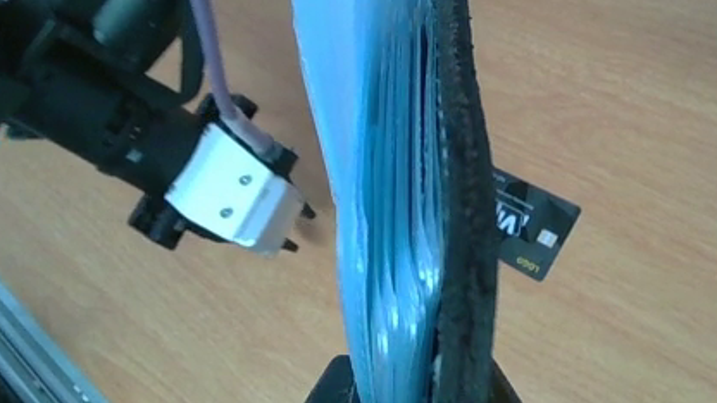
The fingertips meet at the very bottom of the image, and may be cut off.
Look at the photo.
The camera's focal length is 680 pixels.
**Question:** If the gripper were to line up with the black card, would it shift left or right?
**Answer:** right

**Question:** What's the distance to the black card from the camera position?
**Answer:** 43.5 centimeters

